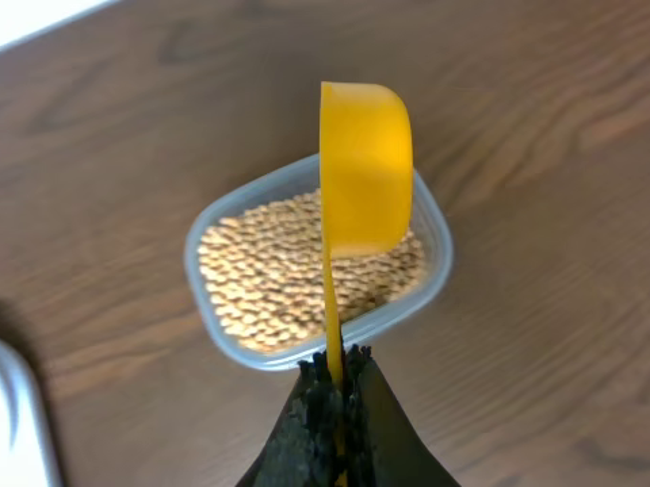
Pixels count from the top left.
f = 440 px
Question: Depth of the point at [473, 287] from the viewer?
Answer: about 33.4 cm

Question: What distance separates the point at [481, 115] from the camera?
Answer: about 37.6 cm

Question: From this vantage point, how far off is the point at [202, 360]?
Answer: about 33.3 cm

Question: I need the depth offset of the point at [39, 37] relative to the point at [379, 348], please.
Answer: about 10.6 cm

Question: Along the viewing direction, how far away is the point at [535, 315]?
Answer: about 32.4 cm

